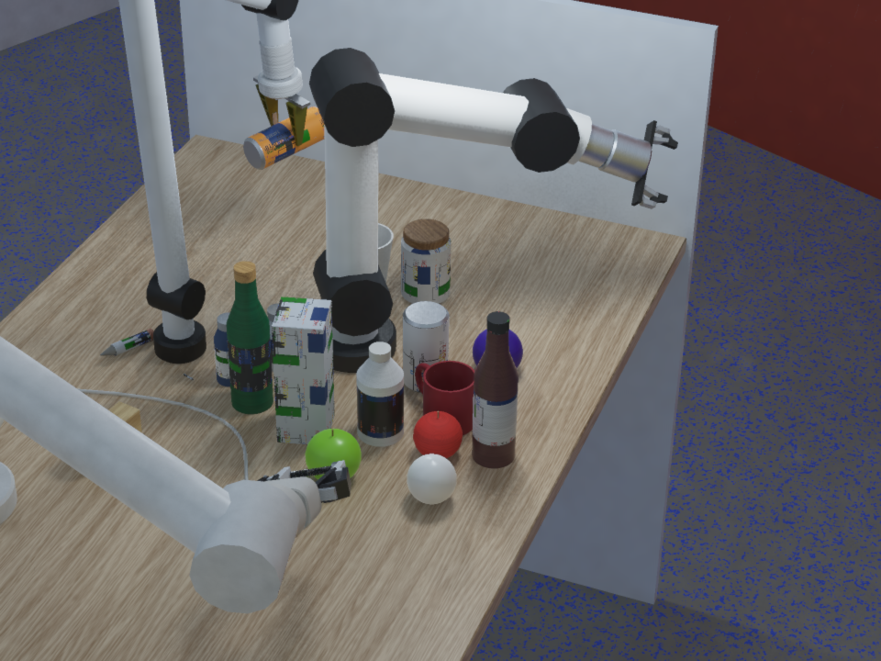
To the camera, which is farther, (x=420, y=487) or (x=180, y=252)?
(x=180, y=252)

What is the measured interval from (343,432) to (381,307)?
25.1 cm

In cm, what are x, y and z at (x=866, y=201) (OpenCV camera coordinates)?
(109.2, -33.0, 471.3)

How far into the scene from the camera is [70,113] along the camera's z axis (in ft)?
16.562

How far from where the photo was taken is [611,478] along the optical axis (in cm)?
335.9

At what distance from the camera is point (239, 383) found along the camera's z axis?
259.2 centimetres

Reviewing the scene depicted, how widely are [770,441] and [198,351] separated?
159.8cm

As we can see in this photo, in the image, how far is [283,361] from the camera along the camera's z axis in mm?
2486

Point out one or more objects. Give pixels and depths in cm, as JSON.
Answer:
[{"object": "bottle", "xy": [380, 397], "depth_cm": 251.4}]

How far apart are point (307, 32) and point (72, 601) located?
116.8cm

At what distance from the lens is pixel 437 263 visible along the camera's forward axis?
2800mm

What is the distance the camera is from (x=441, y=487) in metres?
2.426

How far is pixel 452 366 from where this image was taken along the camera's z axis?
2.599 metres

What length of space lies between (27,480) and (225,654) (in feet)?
1.445

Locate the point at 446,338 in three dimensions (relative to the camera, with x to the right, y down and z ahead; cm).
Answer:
(0.9, 1.1, 262.6)

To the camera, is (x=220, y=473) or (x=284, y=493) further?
(x=220, y=473)

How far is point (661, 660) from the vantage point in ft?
11.047

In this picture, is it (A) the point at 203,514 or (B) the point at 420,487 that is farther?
(B) the point at 420,487
